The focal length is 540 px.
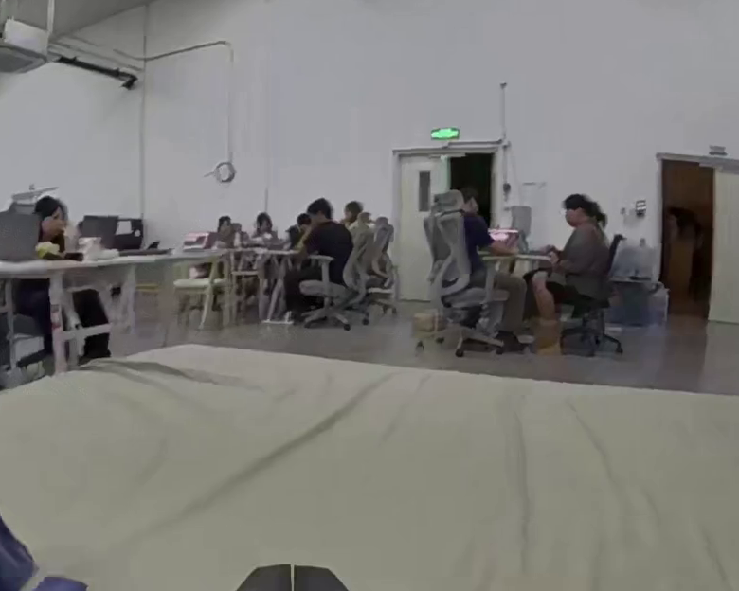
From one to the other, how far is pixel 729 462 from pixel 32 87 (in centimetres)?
1115.2

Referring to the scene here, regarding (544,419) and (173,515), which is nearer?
(173,515)

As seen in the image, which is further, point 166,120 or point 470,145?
point 166,120

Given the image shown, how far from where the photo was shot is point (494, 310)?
4149mm

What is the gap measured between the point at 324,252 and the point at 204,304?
4.084 ft

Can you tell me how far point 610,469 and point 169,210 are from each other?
873.3cm

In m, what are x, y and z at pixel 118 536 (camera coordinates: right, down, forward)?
(-0.266, 0.261, 0.498)

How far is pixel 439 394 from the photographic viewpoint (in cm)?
111.9

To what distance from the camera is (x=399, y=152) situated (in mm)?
7272

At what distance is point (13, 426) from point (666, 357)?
4653 millimetres

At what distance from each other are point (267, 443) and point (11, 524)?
40.2 centimetres

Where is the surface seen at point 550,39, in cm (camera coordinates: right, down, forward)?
(249.0, -340.1, 651.3)

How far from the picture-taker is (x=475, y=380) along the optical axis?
4.092 feet

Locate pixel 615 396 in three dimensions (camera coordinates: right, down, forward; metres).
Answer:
(0.552, 0.213, 1.117)

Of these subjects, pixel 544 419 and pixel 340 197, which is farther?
pixel 340 197

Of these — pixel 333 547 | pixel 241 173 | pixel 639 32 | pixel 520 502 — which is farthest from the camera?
pixel 241 173

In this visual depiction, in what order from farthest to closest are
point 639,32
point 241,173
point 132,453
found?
point 241,173 → point 639,32 → point 132,453

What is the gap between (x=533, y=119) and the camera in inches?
263.73

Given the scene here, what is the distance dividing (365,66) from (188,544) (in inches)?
301.61

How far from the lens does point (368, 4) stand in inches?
283.22

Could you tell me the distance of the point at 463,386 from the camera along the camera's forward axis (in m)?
1.182

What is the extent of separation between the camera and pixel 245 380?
1.168m

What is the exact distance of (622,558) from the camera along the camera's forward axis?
0.492 metres
